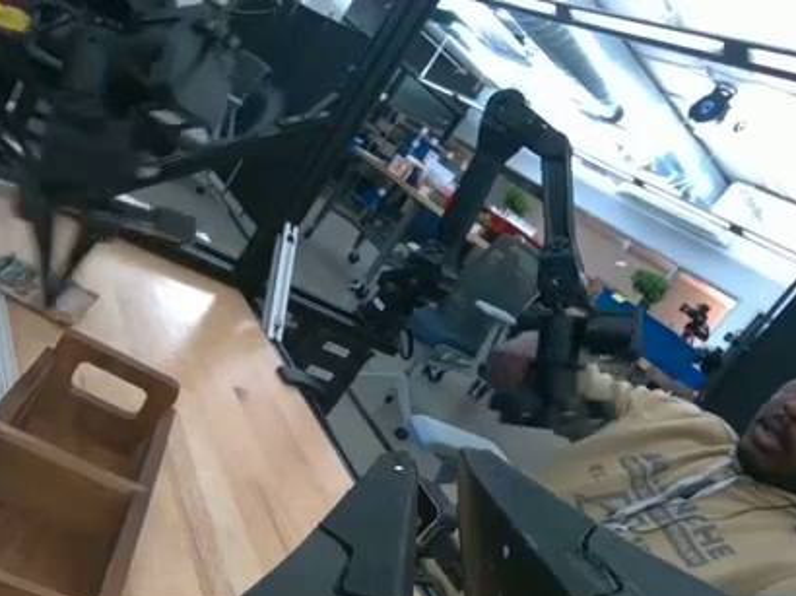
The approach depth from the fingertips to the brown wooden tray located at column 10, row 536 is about 5.5 in.
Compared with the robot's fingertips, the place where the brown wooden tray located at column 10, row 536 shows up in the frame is lower.
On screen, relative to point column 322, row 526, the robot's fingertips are higher.
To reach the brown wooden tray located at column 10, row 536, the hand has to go left.
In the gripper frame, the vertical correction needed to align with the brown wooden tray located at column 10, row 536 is 4.6 in down.
